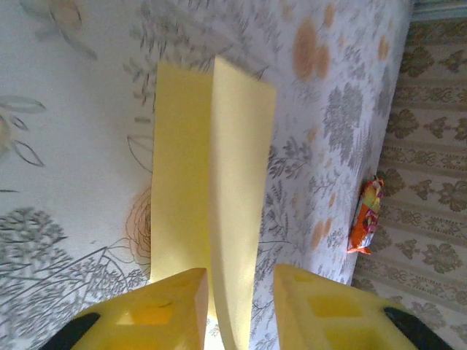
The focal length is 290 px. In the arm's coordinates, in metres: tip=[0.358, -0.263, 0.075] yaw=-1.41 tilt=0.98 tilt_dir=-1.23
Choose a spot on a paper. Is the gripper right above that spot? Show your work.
Paper: pixel (192, 151)
Going straight down, the gripper lands at: (133, 233)
Offset right in the image: about 0.031 m
Offset up in the image: about 0.031 m
Image right, in the arm's axes = (cos(yaw), sin(yaw)) = (cos(-1.41), sin(-1.41)) = (0.160, -0.987)
Image up, in the arm's axes = (-sin(yaw), cos(yaw)) = (0.987, 0.160)
Move = offset right * image right + offset up * image up = 0.031 * (0.160, -0.987) + 0.031 * (0.987, 0.160) = (0.036, -0.026) m
New position = tip + move = (0.358, -0.263) + (0.036, -0.026) = (0.394, -0.289) m
Length of the move = sqrt(0.036^2 + (-0.026)^2) = 0.044 m
Lined up (within 0.02 m)? 0.044 >= 0.02, so no
